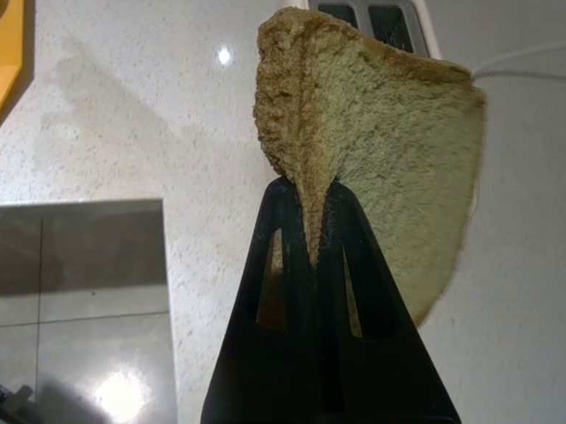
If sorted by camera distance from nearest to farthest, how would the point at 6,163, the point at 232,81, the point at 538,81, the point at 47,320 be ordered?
the point at 6,163
the point at 232,81
the point at 538,81
the point at 47,320

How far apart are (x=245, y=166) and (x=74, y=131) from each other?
0.179 meters

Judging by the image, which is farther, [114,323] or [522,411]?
[114,323]

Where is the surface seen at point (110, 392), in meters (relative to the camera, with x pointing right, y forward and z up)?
(-0.432, 1.155, -0.451)

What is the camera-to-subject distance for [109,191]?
460 millimetres

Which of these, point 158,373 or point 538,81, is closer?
point 538,81

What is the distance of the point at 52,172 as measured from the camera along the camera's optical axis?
454 mm

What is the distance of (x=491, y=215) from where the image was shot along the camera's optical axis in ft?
1.803

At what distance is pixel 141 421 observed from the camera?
1.145m

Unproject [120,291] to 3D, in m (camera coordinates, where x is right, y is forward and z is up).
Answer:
(-0.435, 1.242, -0.213)

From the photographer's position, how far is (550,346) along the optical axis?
0.495 m

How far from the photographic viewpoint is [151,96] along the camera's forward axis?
0.507m

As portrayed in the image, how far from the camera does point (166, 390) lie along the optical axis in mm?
1178

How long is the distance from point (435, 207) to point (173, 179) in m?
0.366

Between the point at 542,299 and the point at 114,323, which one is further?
the point at 114,323

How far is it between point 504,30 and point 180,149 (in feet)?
1.584

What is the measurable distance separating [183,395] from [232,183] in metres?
0.211

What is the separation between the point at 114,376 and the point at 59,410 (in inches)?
5.80

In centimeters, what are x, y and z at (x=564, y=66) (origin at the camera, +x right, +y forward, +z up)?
(38.4, 66.2, 20.0)

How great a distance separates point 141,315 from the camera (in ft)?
4.043

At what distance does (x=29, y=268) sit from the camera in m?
1.216

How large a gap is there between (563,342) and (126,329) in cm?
101.5

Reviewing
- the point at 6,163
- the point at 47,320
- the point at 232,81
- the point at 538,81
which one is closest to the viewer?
the point at 6,163
